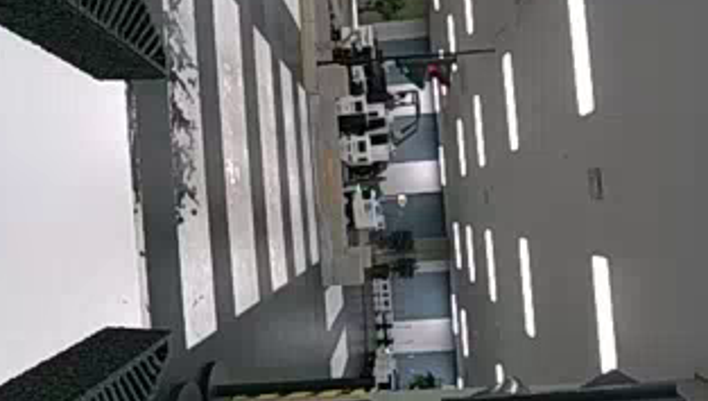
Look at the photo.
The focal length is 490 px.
[request] Estimate the distance between the camera and point (455, 352). I need it in m. Round it. Digits only.
[reply] 13.2
[request] How much farther from the viewer is point (369, 146) than point (491, 171)? I need it in m. Round it. Digits only.
[reply] 1.5
[request] Quick one: depth of point (501, 316)? I need it in m. Round it. Digits only.
[reply] 8.1
[request] Quick one: depth of point (643, 352)? I need it in m. Round it. Digits only.
[reply] 3.4
[request] What depth would a depth sensor at the camera report for point (209, 275)? I need it in m. Round it. Digits only.
[reply] 2.7
[request] distance from point (480, 186) to point (209, 275)? I need it in m. Round it. Digits only.
[reply] 7.0
[request] Quick one: depth of point (480, 186)? I need it in m. Round it. Digits only.
[reply] 9.0
